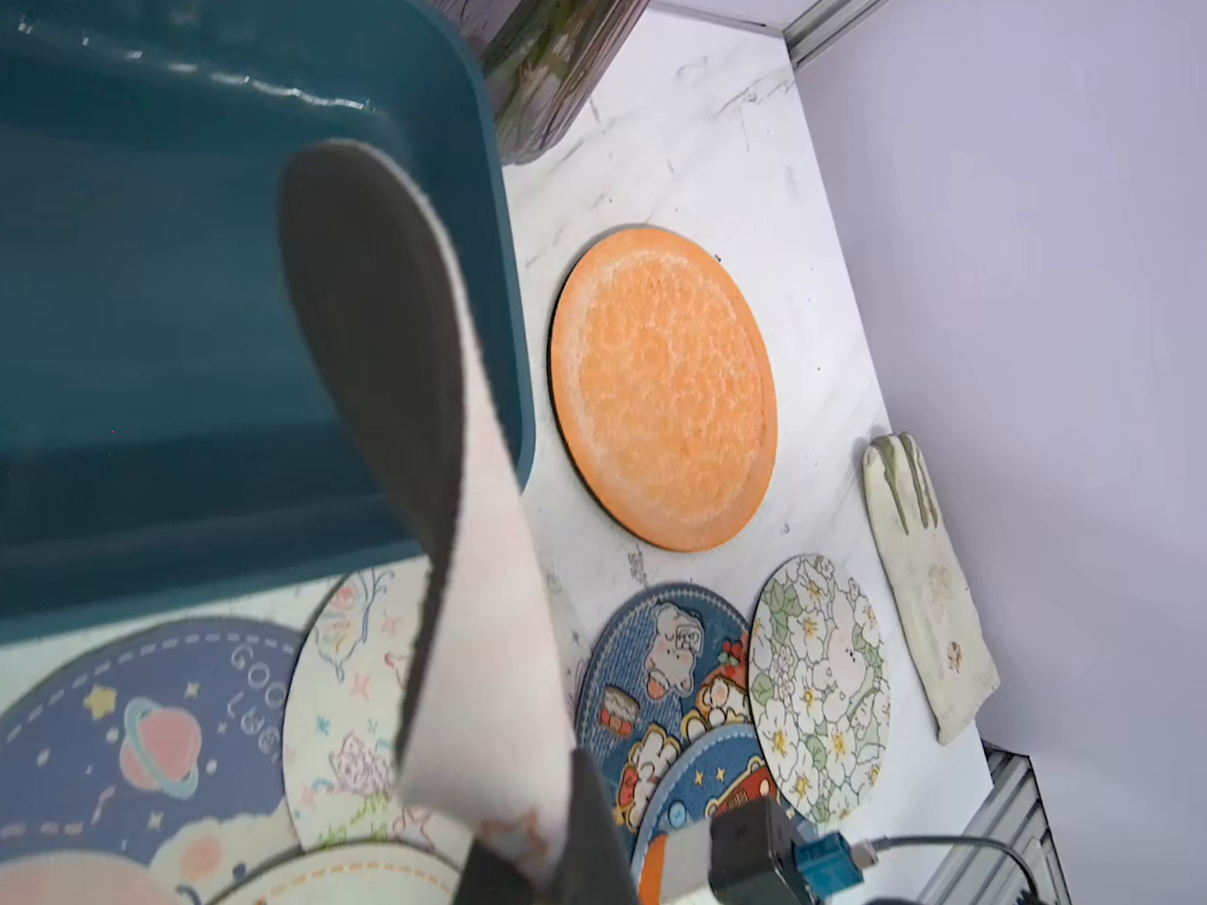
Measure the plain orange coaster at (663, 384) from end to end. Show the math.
Real size ≈ 21.3 cm
Edges: (618, 232), (708, 548)
Size in pixels = √((708 − 618)² + (548 − 232)²) = 329 px
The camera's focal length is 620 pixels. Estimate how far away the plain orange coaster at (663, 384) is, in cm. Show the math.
Depth = focal length × real size / size in pixels = 620 × 21.3 / 329 = 40.1 cm
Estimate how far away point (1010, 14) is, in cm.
51.7
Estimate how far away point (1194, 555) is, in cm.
50.3
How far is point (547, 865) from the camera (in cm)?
7.1
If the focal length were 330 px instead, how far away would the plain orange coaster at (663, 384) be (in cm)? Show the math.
Depth = focal length × real size / size in pixels = 330 × 21.3 / 329 = 21.4 cm
